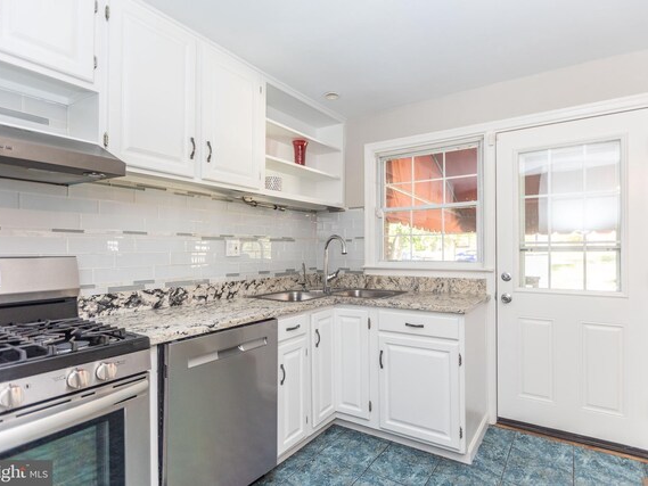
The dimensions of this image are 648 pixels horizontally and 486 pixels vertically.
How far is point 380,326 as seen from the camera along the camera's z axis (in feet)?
7.45

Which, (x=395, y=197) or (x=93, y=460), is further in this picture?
(x=395, y=197)

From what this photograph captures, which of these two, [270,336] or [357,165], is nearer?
[270,336]

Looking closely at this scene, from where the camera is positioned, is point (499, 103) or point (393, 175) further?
point (393, 175)

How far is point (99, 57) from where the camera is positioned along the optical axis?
156 centimetres

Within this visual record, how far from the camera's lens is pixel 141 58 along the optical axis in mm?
1704

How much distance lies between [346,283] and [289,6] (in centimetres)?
203

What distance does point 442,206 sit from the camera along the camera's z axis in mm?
2802

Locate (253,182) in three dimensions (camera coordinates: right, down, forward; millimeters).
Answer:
(-417, -360, 2237)

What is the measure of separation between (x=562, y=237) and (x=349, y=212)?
157 centimetres

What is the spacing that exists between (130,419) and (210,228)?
4.12 feet

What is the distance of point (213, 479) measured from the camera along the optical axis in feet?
5.28

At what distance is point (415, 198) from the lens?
9.68ft

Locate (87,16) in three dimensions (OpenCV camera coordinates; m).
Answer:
(-0.94, -0.90, 1.52)

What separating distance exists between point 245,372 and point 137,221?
3.15 ft

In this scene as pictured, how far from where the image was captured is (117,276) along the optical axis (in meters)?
1.88

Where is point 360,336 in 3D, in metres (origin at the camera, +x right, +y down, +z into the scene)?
(0.23, 0.59, 2.35)

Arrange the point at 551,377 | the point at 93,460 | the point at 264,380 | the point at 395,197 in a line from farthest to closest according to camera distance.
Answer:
1. the point at 395,197
2. the point at 551,377
3. the point at 264,380
4. the point at 93,460

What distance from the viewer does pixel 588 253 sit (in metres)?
2.23

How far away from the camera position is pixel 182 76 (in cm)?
187

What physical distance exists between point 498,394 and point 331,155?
7.31 ft

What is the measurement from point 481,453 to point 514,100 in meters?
2.23

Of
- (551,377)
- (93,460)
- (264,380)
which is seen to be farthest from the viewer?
(551,377)
